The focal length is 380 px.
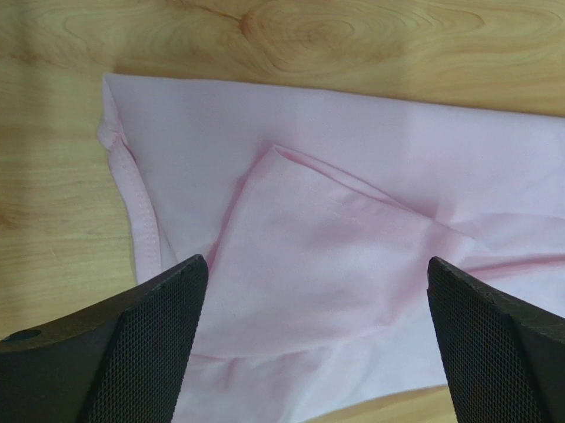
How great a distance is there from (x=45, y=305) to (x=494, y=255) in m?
0.31

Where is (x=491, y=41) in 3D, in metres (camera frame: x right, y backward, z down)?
(0.133, -0.231, -0.109)

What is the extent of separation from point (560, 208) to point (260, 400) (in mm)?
281

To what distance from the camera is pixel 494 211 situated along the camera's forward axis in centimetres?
27.5

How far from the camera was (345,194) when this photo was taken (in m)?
0.24

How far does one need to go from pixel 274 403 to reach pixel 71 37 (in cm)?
26.1

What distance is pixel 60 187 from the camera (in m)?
0.20

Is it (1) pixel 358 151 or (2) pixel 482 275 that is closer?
(1) pixel 358 151

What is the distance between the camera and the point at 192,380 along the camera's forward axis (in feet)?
0.86

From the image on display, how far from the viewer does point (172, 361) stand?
0.382 ft

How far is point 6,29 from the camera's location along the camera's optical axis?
0.18 meters

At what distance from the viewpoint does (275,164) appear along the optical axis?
8.91 inches

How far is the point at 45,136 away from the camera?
0.644 feet

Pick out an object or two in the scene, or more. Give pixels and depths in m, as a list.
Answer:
- cloth (361,229): 0.254 m

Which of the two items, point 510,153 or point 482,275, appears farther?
point 482,275

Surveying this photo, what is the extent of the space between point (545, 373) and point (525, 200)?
256mm

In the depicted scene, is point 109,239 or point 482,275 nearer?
point 109,239

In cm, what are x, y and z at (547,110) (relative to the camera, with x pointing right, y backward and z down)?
(19.1, -25.7, -7.3)
